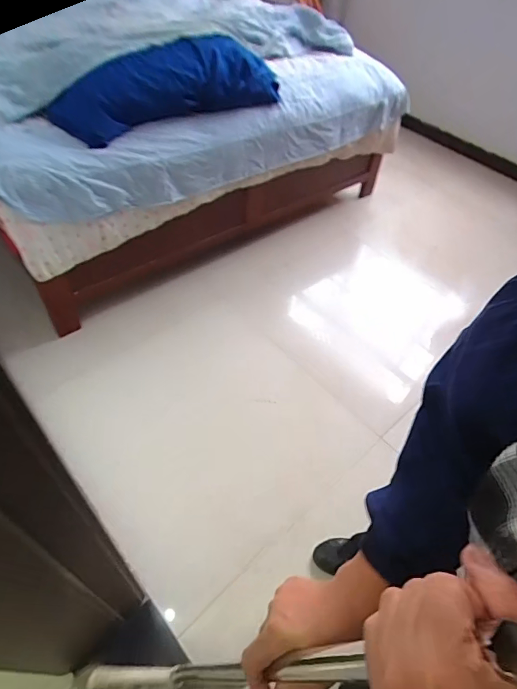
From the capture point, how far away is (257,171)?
4.821 feet

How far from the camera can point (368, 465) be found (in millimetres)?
1243

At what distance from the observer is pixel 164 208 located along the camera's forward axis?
1.34 m

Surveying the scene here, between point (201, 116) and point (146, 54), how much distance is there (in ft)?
0.82

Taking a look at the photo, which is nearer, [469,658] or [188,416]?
[469,658]

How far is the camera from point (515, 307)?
0.28m

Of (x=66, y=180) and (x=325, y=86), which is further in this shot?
(x=325, y=86)

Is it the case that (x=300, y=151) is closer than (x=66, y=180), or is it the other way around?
(x=66, y=180)

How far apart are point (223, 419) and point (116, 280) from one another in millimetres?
604

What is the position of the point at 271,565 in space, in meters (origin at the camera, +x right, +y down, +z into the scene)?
(0.033, 0.566, 1.061)

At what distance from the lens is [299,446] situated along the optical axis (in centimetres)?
129.4

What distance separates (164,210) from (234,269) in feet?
1.78

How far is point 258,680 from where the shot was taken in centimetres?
36.4

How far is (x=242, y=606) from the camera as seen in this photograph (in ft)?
3.23

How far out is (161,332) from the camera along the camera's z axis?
156.4 cm

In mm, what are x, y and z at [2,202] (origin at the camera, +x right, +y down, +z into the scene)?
(-660, -364, 1066)

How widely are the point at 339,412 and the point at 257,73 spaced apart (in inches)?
45.47

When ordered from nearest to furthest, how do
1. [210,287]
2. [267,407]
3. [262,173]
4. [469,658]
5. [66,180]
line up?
1. [469,658]
2. [66,180]
3. [267,407]
4. [262,173]
5. [210,287]

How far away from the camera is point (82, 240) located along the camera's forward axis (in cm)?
123.0

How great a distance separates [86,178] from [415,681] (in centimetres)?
126.8

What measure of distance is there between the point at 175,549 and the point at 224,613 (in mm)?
195

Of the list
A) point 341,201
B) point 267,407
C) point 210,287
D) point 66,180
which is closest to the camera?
point 66,180

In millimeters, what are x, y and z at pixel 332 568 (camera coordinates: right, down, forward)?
(185, 561, 1037)
